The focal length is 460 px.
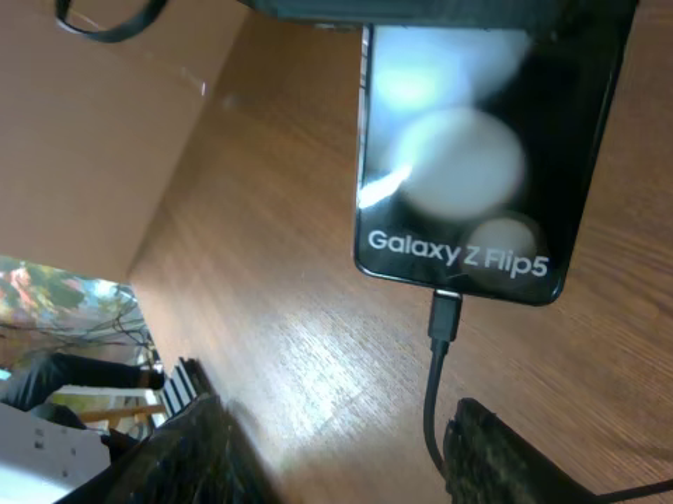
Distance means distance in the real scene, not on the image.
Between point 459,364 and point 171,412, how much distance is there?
1.317 feet

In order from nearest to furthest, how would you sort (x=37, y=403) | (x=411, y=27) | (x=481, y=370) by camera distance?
1. (x=411, y=27)
2. (x=481, y=370)
3. (x=37, y=403)

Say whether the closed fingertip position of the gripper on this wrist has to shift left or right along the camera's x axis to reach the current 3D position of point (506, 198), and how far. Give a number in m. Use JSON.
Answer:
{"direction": "right", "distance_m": 0.051}

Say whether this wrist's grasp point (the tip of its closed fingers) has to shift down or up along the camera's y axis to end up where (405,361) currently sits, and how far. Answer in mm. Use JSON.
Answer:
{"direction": "down", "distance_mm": 53}

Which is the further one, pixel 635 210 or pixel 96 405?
pixel 96 405

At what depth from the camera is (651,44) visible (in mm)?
293

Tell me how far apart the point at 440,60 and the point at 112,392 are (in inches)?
84.91

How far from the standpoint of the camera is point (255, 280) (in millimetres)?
548

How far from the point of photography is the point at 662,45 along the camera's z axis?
0.944 feet

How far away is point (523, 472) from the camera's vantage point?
0.204 feet

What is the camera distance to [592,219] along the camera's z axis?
290 millimetres

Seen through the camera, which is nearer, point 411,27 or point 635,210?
point 411,27

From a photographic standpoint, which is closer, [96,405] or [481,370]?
[481,370]

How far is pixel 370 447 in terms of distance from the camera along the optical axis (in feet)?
1.20

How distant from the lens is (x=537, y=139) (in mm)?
130

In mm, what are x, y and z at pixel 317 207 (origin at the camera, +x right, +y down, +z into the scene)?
(-21, -49, 502)

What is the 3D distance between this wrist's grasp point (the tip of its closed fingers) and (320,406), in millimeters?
340

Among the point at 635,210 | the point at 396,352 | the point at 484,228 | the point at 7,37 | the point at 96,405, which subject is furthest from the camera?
the point at 96,405

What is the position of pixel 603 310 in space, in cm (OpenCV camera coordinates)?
(16.1, 3.5, 27.1)

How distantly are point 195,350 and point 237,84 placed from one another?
430 mm

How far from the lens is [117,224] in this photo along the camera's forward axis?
82.8 cm

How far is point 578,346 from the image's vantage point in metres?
0.28

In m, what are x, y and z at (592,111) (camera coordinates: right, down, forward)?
(0.070, -0.038, 0.123)

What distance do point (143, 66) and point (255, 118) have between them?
0.800 ft

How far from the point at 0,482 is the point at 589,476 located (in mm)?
345

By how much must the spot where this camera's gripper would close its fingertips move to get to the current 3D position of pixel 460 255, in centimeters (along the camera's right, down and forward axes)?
(4.0, -3.3, 5.4)

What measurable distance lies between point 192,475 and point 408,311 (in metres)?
0.31
